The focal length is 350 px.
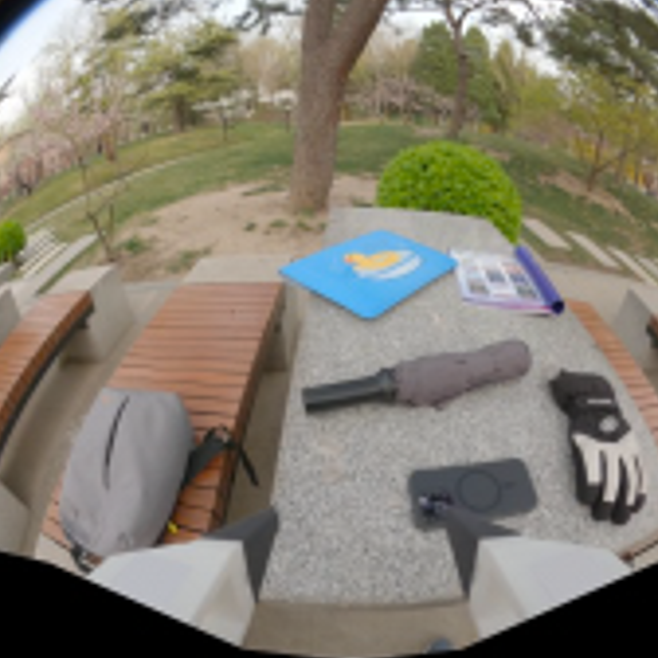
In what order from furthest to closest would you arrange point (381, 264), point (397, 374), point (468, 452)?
1. point (381, 264)
2. point (397, 374)
3. point (468, 452)

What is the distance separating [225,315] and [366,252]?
0.697 meters

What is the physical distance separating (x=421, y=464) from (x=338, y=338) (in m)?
0.258

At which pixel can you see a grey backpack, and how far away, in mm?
(127, 471), 573 mm

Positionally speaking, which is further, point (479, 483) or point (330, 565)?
point (479, 483)

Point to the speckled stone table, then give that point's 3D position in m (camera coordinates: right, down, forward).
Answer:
(334, 483), at (0.005, 0.169, 0.348)

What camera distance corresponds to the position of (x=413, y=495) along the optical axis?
325mm

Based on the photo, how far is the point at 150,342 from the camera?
1.139 m

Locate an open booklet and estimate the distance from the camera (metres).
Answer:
(503, 280), 0.730 metres

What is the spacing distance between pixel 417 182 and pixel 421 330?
5.186 ft

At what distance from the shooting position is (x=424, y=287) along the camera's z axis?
0.699 metres

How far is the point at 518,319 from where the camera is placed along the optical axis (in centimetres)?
60.5

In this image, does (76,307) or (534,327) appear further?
(76,307)

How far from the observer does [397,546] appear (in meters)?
0.284

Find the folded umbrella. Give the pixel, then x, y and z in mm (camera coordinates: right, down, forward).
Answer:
(421,381), at (118, 68, 427)

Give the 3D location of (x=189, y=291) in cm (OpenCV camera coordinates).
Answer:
(-61.8, -17.2, 143.0)

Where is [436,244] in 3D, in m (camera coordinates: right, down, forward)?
(0.297, -0.240, 0.907)

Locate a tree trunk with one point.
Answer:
(330,72)

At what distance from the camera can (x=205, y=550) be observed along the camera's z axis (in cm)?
8.4

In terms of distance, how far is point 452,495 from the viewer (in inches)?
12.57

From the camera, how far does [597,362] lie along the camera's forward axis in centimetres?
49.5

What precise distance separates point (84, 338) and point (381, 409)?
188.4 centimetres

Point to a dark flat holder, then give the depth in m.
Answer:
(471,491), 0.320 m
